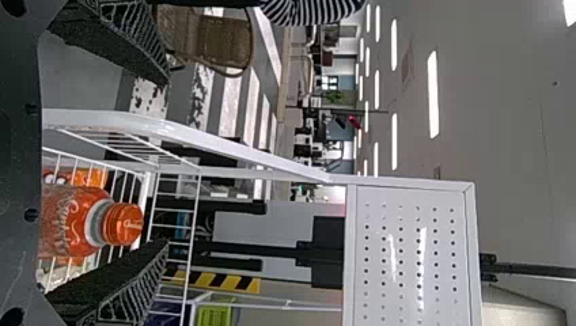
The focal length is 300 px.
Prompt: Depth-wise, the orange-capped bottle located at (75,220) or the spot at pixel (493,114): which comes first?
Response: It looks like the orange-capped bottle located at (75,220) is nearer.

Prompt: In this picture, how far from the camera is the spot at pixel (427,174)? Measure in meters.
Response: Maybe 4.201 m.

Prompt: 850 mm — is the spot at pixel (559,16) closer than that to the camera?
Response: nope

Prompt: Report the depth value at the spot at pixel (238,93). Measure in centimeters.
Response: That's 383.9 cm.

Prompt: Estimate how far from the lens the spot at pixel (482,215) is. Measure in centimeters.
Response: 274.5 cm or so.

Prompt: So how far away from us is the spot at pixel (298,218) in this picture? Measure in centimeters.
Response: Around 205.7 cm.

